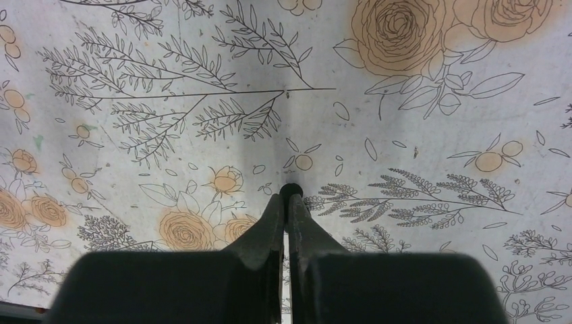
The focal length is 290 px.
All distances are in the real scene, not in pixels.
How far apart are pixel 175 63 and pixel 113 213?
11.8 centimetres

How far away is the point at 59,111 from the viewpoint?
16.8cm

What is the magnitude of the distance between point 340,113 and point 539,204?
110 mm

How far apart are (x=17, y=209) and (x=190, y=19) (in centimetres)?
20.0

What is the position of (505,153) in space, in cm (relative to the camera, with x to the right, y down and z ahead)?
(10.2, -0.6, 13.6)

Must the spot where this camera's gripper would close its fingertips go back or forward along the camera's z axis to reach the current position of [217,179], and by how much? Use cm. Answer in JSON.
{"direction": "forward", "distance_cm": 2.1}

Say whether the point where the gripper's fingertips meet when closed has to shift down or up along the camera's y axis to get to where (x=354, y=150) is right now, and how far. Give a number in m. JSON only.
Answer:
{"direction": "up", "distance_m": 0.026}

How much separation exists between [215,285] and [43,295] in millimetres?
326

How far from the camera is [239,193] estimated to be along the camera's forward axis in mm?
171

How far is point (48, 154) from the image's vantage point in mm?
184

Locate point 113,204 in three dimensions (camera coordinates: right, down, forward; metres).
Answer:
(-0.117, 0.026, 0.193)

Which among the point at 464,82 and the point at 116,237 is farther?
the point at 116,237

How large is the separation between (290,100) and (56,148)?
15.2 cm

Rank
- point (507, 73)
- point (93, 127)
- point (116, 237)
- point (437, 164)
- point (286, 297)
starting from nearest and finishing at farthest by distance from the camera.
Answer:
point (286, 297) → point (507, 73) → point (437, 164) → point (93, 127) → point (116, 237)

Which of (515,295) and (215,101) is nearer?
(215,101)

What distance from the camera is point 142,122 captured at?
6.36 inches

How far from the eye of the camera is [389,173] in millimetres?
150

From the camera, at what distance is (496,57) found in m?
0.119

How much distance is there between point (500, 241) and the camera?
6.15 inches

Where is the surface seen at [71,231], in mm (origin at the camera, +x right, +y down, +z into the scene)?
(-160, 49, 212)

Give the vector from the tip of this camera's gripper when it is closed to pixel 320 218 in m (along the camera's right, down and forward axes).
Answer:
(0.019, 0.013, 0.020)

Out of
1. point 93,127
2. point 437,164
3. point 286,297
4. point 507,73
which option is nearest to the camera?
point 286,297

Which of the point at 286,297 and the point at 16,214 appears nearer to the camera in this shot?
the point at 286,297

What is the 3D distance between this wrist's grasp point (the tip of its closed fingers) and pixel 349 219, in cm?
4.2

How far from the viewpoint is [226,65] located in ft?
0.458

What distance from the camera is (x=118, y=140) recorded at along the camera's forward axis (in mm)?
169

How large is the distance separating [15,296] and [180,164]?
244mm
